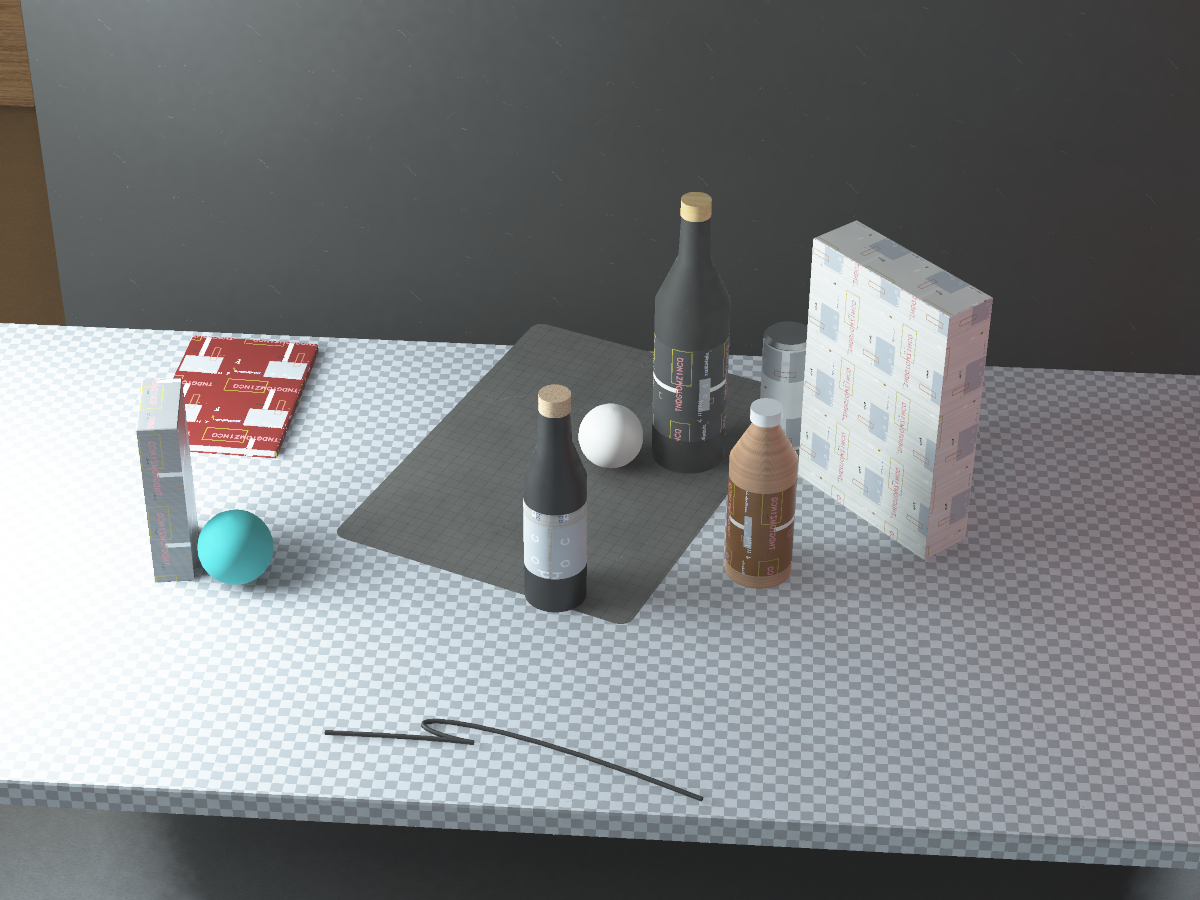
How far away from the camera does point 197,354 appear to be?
2.69 m

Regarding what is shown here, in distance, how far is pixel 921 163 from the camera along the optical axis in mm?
2872

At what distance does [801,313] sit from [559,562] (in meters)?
0.80

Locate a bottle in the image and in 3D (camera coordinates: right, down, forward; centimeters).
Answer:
(691, 350), at (9.1, -9.9, 243.7)

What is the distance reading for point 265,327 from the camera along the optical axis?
120.81 inches

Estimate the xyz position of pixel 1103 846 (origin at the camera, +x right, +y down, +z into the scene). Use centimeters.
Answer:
(43.0, 33.9, 209.2)

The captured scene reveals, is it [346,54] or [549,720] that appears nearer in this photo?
[549,720]

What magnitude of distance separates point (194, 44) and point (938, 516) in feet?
3.51

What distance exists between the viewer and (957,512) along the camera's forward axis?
240.5cm

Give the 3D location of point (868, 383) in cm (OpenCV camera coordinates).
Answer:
(26.1, -6.5, 237.6)

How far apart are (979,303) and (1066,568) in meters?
0.30

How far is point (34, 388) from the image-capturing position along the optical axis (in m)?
2.65

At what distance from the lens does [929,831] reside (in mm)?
2098

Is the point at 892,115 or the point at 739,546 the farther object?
the point at 892,115

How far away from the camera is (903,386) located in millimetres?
2335

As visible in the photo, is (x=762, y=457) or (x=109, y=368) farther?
(x=109, y=368)

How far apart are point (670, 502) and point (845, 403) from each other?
0.21 m

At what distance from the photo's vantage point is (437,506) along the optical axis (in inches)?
97.42
